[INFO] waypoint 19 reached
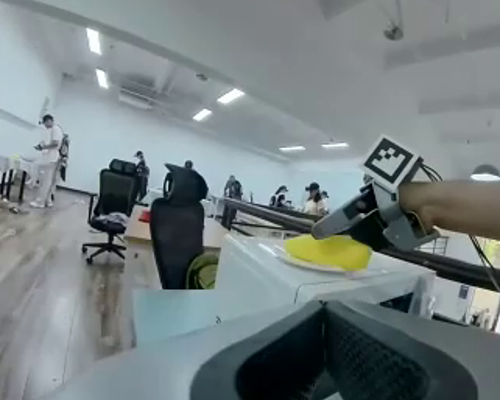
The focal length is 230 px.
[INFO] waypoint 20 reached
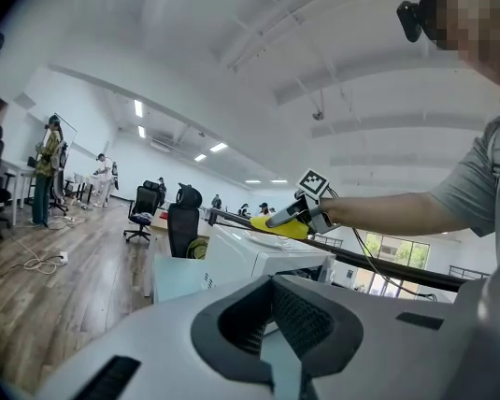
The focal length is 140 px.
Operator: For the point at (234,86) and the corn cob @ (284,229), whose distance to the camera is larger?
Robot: The point at (234,86).
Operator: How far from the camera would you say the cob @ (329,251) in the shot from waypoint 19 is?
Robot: 1.1 ft.
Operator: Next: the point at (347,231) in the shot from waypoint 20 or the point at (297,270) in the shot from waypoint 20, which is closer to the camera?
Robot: The point at (297,270) in the shot from waypoint 20.
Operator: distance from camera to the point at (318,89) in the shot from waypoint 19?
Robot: 8.9 ft.
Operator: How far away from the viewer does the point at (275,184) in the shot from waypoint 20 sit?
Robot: 18.5 ft.
